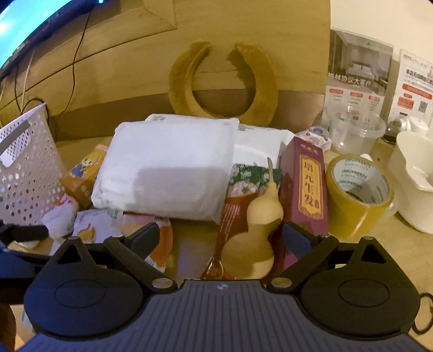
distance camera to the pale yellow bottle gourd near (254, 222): 16.4 cm.
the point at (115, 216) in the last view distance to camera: 22.7 cm.
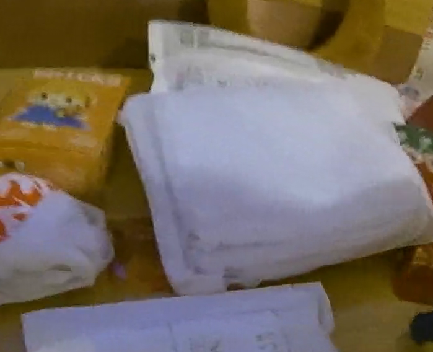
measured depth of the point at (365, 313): 25.6 cm.
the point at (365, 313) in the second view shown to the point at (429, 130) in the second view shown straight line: 20.6 cm.
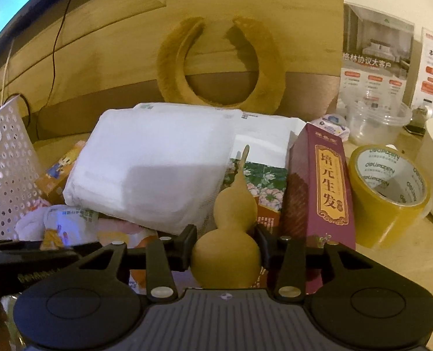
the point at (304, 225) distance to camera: 13.1 cm.
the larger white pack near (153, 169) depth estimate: 19.5 cm.
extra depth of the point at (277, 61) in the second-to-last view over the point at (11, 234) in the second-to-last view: 17.2 cm.
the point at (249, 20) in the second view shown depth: 41.1 cm.
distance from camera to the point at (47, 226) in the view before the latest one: 21.1 cm.
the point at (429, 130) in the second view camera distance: 38.5 cm.
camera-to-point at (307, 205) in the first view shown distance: 17.4 cm.
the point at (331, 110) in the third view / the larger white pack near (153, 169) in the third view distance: 27.7 cm.
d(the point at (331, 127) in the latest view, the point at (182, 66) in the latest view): 23.4 cm.
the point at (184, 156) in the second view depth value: 27.0 cm.
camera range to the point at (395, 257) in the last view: 14.2 cm.
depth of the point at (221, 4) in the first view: 23.0 cm.
